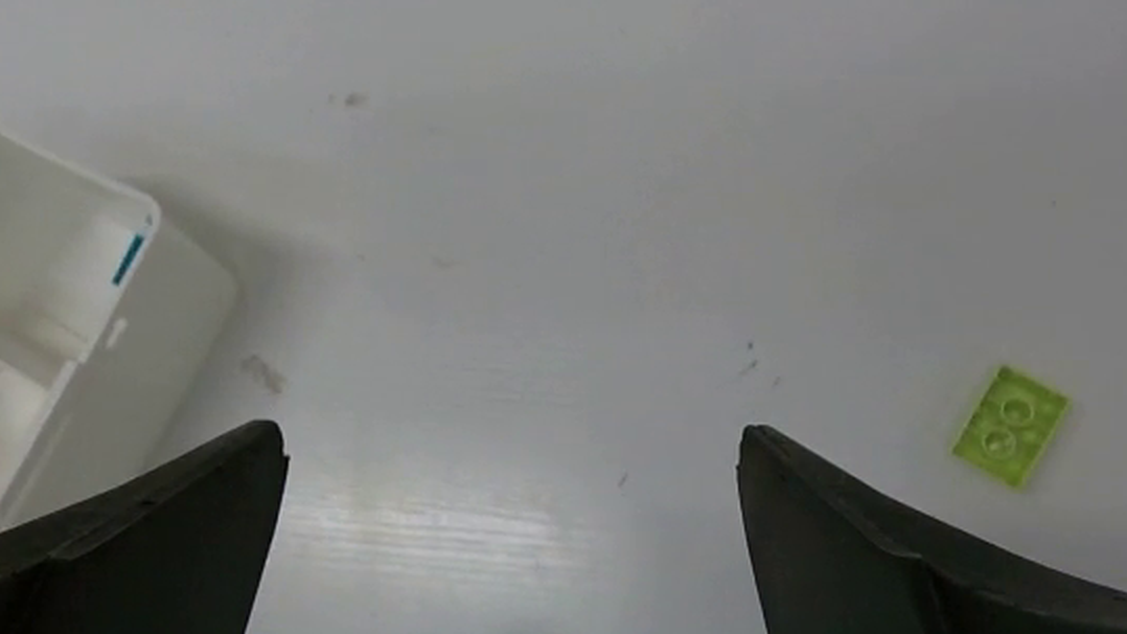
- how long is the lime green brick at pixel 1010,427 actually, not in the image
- 4.5 cm.
